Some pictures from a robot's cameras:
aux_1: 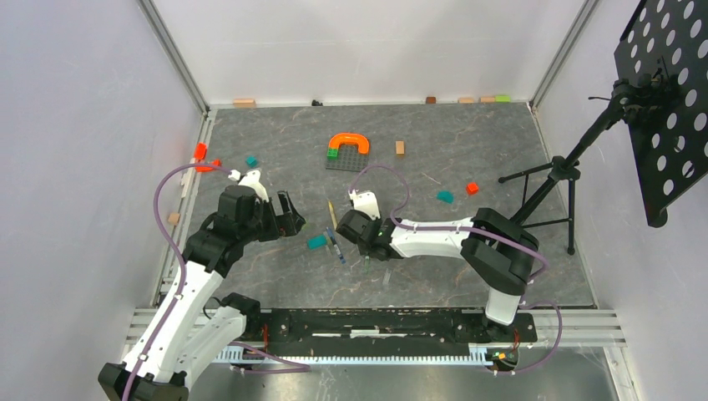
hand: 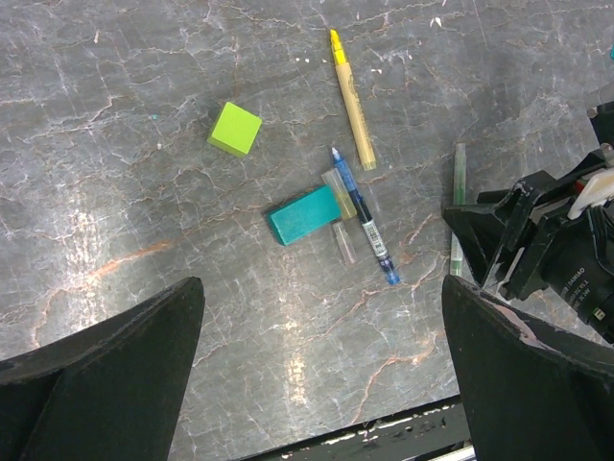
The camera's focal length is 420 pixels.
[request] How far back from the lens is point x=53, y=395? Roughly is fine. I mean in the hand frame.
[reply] Approx. 7 centimetres
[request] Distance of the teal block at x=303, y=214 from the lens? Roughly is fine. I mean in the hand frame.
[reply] Approx. 30 centimetres
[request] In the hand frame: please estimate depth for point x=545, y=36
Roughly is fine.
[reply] Approx. 38 centimetres
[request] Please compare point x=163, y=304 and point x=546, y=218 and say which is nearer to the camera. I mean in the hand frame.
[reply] Point x=163, y=304
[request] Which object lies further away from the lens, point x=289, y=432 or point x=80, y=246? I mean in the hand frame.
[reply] Point x=289, y=432
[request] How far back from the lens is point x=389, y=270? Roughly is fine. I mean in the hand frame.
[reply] Approx. 33 centimetres
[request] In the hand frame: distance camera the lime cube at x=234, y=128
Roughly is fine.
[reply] Approx. 26 centimetres
